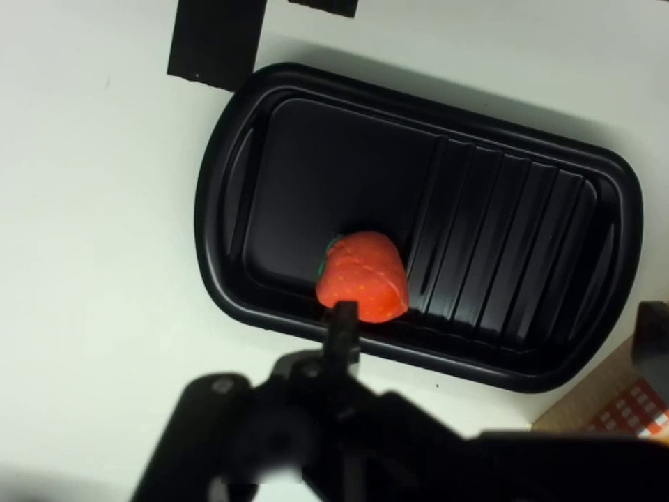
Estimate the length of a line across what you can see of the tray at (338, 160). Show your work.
True size ≈ 26.2 cm
Edge pixels: (199, 174), (629, 292)
Apparent size = √((629 - 199)² + (292 - 174)²) = 446 px
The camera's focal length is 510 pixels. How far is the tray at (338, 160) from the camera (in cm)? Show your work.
Depth = focal length · true size / apparent size = 510 · 26.2 / 446 = 30.0 cm
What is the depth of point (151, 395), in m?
0.356
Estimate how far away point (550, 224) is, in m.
0.322
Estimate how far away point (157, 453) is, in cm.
9.0
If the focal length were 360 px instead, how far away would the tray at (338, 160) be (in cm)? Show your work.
Depth = focal length · true size / apparent size = 360 · 26.2 / 446 = 21.1 cm
